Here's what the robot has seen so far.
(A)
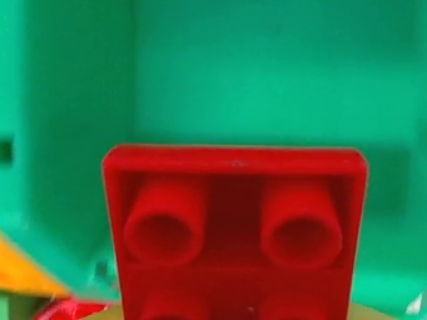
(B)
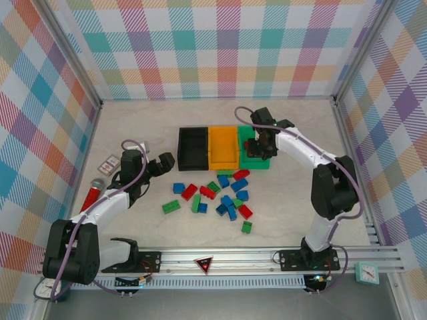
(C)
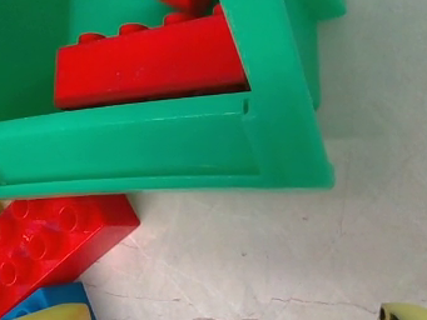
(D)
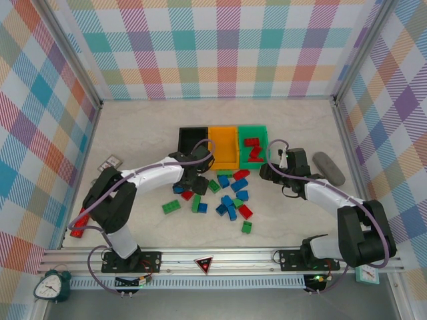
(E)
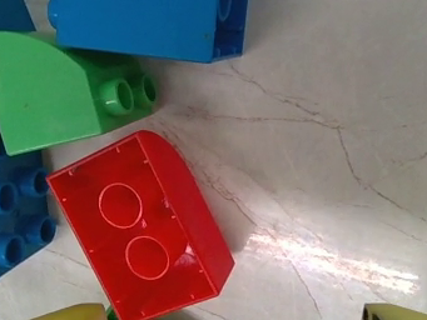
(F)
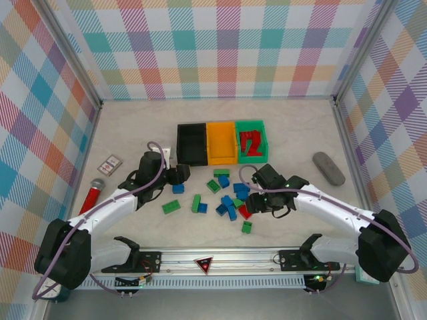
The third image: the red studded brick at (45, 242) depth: 16.3 cm.
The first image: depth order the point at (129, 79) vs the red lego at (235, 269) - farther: The point at (129, 79).
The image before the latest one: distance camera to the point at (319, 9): 12.8 cm.
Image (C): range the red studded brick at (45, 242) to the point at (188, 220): 4.7 cm.
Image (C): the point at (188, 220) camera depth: 16.5 cm.
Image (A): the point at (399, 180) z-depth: 16.9 cm.
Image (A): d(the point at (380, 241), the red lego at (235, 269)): 10.3 cm.
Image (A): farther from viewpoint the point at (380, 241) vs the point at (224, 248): The point at (380, 241).
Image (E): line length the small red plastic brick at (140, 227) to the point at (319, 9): 7.5 cm.
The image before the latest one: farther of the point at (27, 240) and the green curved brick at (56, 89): The point at (27, 240).
